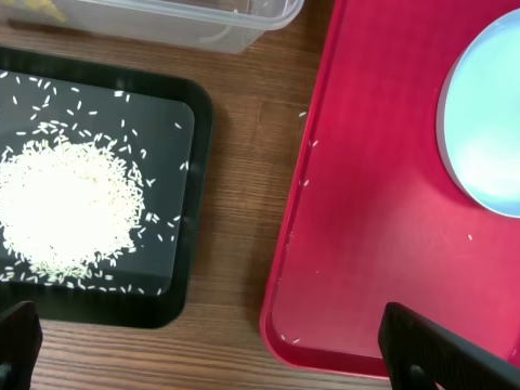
Would you say the black tray located at (170,99) is left or right of the gripper?
left

Determine if the end effector, advanced 30 cm along its pointing direction, would still be short of the red serving tray located at (377,247). Answer yes or no.
no

How far ahead along the tool axis is the black tray located at (170,99) from the TCP in cm?
21.7 cm

Compute the lateral displacement of the red serving tray located at (377,247) from the center of the fingertips. [cm]
right 15.4 cm

